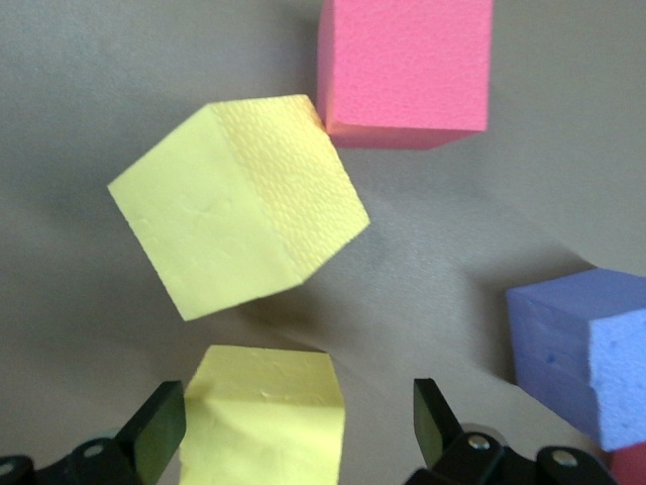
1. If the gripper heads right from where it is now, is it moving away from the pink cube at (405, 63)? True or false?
false
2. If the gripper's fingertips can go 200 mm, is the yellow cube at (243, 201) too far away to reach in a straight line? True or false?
false
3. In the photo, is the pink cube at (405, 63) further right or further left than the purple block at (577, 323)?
left
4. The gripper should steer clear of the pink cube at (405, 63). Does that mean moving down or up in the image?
down
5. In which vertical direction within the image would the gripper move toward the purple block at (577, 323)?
up
